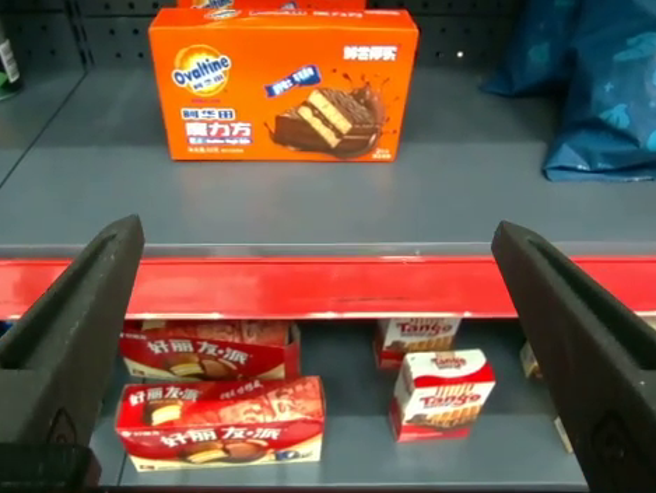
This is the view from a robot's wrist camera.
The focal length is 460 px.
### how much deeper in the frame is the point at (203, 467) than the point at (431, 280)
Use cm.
28.8 cm.

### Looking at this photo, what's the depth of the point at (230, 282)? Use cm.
29.4 cm.

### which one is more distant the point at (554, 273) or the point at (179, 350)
The point at (179, 350).

